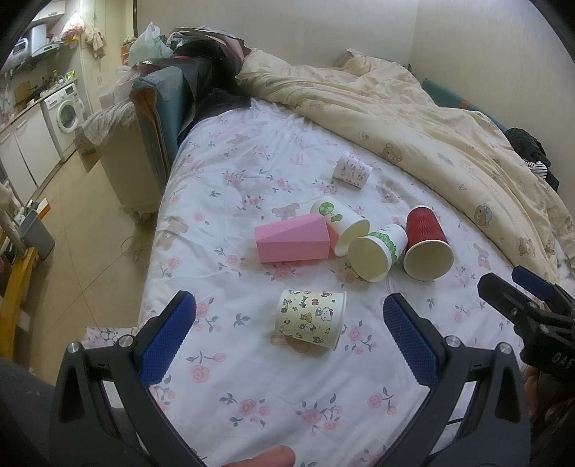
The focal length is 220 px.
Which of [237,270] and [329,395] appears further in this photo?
[237,270]

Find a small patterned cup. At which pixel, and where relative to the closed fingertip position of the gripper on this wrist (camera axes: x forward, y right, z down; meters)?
[351, 169], offset (0.306, 0.131, -0.162)

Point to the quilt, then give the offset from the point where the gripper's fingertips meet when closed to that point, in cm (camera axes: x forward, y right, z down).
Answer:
(431, 119), offset (57.1, 60.1, -50.4)

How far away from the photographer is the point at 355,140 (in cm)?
57.7

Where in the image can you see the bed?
(252, 172)

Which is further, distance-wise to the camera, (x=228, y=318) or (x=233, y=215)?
(x=233, y=215)

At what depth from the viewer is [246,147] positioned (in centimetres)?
50.7

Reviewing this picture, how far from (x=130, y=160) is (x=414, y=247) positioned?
86.8 centimetres

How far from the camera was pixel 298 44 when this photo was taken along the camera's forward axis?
3.764ft

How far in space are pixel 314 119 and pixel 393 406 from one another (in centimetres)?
75.4

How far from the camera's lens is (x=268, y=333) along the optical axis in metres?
0.248

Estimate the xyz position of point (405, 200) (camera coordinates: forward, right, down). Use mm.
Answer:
(452, 264, -68)

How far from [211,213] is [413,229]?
34.4cm

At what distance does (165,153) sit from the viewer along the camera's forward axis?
44.6 centimetres

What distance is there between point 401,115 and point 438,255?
2.165 feet

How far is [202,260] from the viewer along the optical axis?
29.6 centimetres

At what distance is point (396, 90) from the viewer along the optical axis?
3.017 ft

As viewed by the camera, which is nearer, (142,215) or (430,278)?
(430,278)

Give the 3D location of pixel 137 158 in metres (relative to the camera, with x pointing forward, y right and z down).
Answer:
(0.616, -0.532, -0.252)

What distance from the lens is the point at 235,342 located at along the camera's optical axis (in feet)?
0.760
